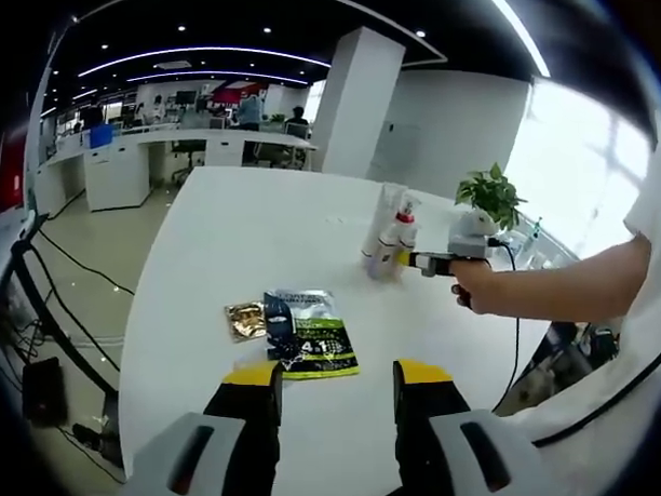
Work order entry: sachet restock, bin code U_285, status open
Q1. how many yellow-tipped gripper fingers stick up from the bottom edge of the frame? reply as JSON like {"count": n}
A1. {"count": 2}

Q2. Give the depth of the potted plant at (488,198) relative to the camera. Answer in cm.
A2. 90.7 centimetres

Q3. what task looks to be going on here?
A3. handling bottles with a hand-held gripper

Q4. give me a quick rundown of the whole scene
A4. A gripper camera looks over a white table in a bright office, with some shiny packets up close and white bottles further back. A person's arm comes in from the right holding a yellow-tipped tool next to the bottles. Behind are more desks, people and a white pillar, with a plant and bright windows to the right.

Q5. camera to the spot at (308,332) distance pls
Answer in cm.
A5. 30.0 centimetres

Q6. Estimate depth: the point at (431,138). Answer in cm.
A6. 266.3 centimetres

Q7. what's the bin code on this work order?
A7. U_285

